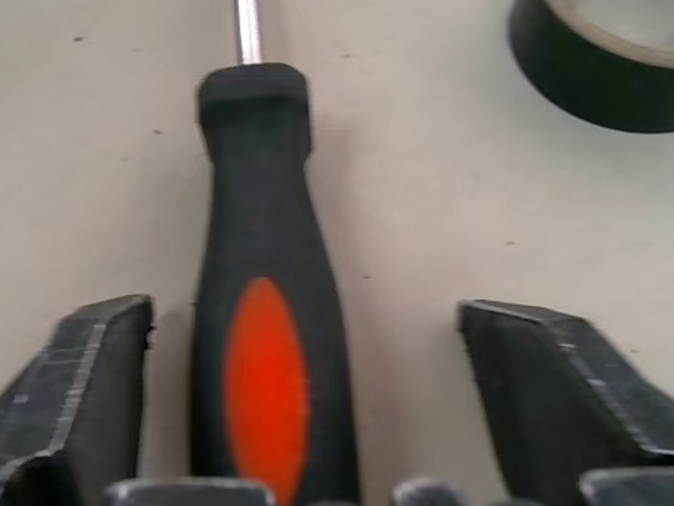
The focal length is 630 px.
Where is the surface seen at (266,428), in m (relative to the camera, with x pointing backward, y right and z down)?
(-0.082, -0.009, 0.023)

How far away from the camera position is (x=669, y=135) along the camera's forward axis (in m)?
0.128

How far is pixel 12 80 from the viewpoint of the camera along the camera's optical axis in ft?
0.430

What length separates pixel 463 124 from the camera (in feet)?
0.420

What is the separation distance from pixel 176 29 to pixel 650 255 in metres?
0.103

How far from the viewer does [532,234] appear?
0.117 m

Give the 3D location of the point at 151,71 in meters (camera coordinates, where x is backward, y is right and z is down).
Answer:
(-0.132, -0.039, -0.038)

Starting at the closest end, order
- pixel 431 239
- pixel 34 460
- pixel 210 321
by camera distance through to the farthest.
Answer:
pixel 34 460
pixel 210 321
pixel 431 239

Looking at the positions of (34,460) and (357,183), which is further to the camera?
(357,183)

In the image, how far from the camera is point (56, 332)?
8.1cm

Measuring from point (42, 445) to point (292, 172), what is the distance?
0.198ft

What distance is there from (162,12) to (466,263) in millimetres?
85

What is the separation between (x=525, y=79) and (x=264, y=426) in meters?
0.090

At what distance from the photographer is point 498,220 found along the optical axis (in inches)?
4.67

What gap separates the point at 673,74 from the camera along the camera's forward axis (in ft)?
0.386

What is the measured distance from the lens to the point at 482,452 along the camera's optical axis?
100 mm

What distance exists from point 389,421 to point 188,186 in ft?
0.188

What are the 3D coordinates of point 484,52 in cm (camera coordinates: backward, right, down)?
(-13.6, 3.0, -4.1)

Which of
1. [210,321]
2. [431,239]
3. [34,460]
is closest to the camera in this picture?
[34,460]

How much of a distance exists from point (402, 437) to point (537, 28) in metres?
0.081

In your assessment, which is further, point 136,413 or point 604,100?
point 604,100

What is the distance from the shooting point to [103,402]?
74mm
